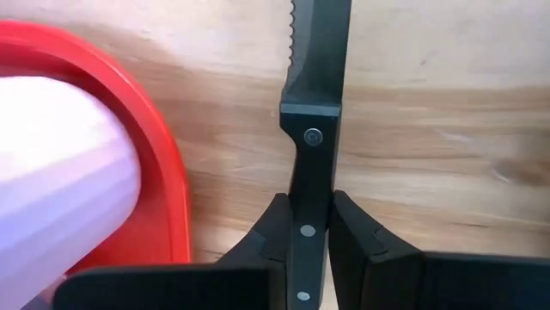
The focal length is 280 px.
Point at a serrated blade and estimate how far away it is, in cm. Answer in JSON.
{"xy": [320, 25], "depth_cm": 8.3}
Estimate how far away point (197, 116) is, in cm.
13.5
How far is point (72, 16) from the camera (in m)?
0.132
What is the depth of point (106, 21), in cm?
12.9
